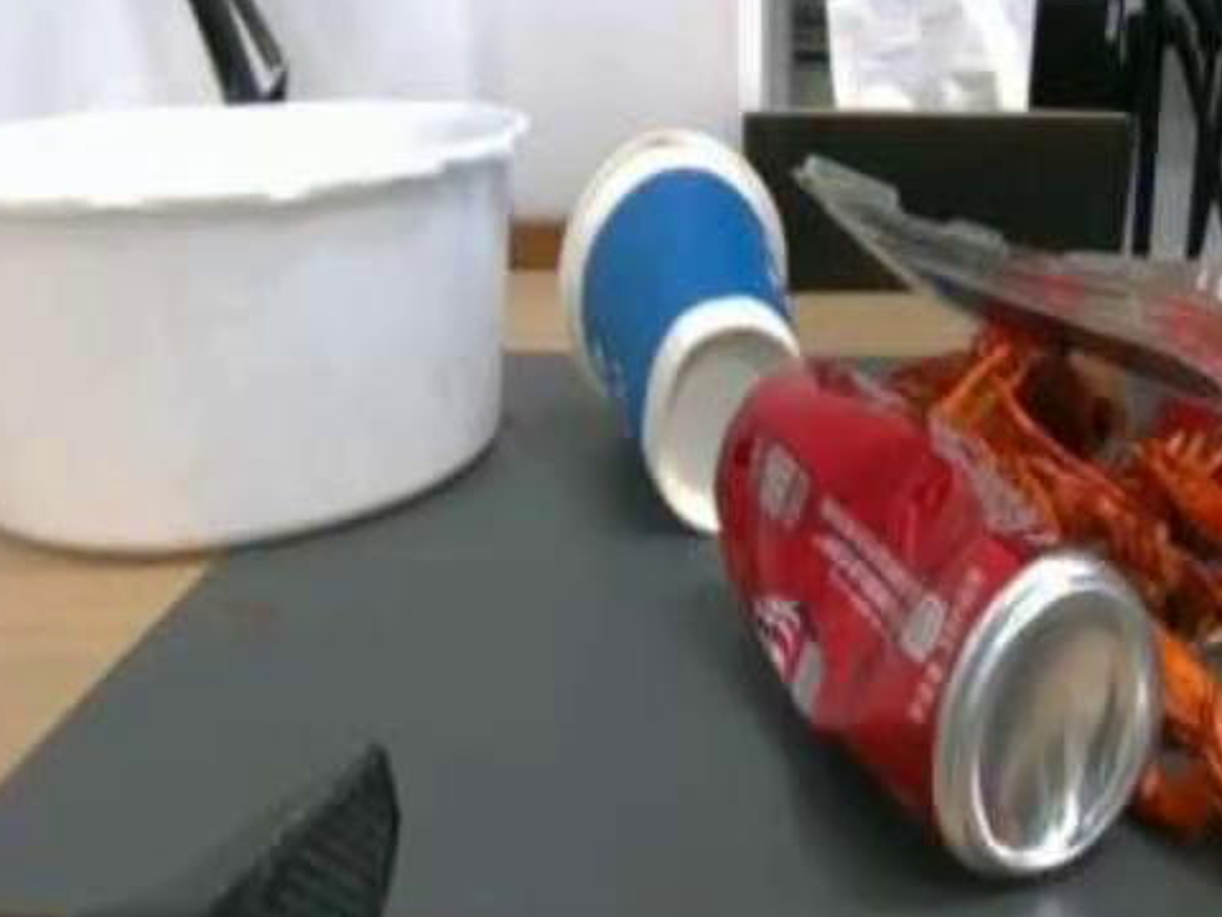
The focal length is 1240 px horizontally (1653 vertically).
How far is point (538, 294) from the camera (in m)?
0.733
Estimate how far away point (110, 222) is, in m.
0.354
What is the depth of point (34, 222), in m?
0.354
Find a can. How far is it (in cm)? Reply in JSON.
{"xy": [966, 650], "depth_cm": 24.3}
